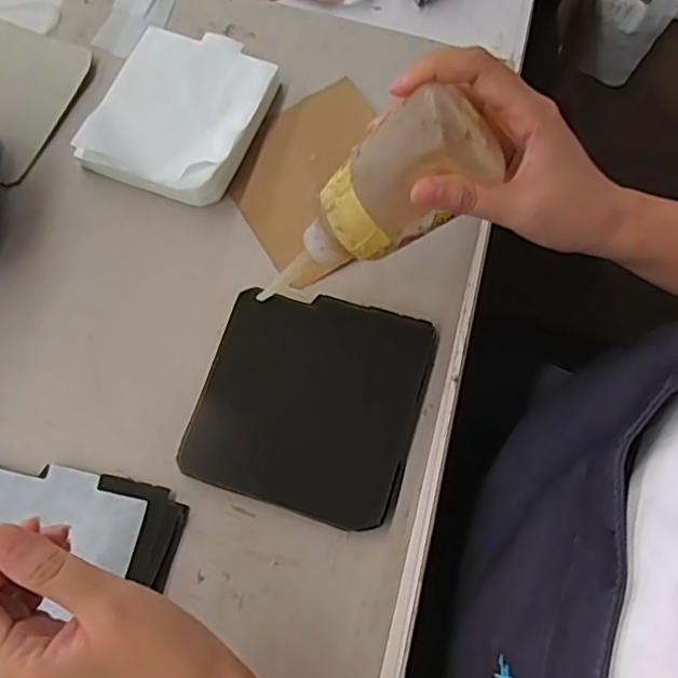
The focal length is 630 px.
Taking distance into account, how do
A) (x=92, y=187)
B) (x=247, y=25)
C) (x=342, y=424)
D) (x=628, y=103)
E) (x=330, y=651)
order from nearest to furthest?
(x=330, y=651) < (x=342, y=424) < (x=92, y=187) < (x=247, y=25) < (x=628, y=103)

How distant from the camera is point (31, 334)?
0.419m

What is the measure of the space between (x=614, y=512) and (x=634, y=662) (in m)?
0.054

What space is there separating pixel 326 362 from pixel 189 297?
10.6 centimetres

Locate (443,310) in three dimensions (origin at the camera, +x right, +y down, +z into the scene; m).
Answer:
(0.071, -0.020, 0.428)

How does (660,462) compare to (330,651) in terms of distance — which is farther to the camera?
(330,651)

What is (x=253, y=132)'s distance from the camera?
45.2 cm

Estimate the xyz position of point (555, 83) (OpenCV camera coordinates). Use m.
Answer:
(0.226, -0.267, 0.654)

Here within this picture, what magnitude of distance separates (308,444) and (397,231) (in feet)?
0.477

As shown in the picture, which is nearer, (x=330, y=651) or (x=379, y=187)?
(x=379, y=187)

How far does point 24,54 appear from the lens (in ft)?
1.573

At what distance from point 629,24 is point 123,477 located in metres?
0.570

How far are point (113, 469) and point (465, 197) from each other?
26.6 centimetres

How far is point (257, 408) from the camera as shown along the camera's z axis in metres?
0.400

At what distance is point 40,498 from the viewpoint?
37.5 centimetres

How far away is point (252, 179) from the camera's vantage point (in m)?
0.462

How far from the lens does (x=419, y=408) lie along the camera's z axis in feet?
1.328

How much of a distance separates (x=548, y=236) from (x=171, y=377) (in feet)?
0.822

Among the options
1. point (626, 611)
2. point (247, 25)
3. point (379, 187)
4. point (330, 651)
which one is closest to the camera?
point (626, 611)

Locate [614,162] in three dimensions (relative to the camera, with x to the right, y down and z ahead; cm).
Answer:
(32.6, -20.9, 74.0)

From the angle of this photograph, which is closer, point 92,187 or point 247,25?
point 92,187

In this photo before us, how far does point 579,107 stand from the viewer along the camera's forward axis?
2.228ft

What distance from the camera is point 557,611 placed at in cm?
27.1
